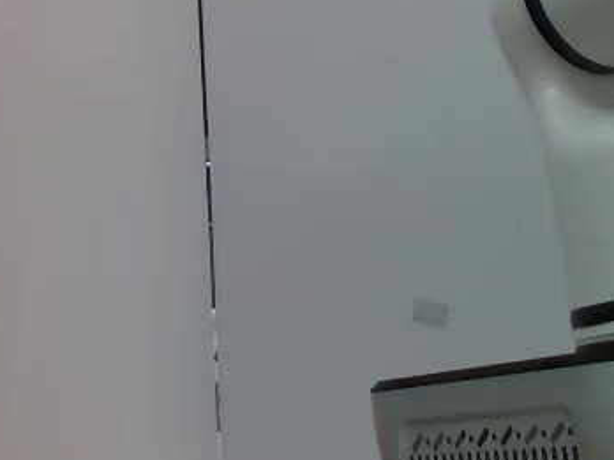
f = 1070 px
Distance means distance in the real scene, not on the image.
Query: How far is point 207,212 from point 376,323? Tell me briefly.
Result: About 0.184m apart.
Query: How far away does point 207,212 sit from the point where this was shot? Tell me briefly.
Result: Somewhere near 0.959m.
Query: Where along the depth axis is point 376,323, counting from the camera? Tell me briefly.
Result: Roughly 0.895m.
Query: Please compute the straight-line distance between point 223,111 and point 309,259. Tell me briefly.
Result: Close to 0.154m.
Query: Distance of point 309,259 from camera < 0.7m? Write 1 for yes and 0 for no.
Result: 0
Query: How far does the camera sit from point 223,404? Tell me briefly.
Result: I'd estimate 0.942m.
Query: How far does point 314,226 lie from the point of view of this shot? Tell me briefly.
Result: I'd estimate 0.922m.
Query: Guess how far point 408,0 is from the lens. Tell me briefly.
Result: About 0.904m from the camera.
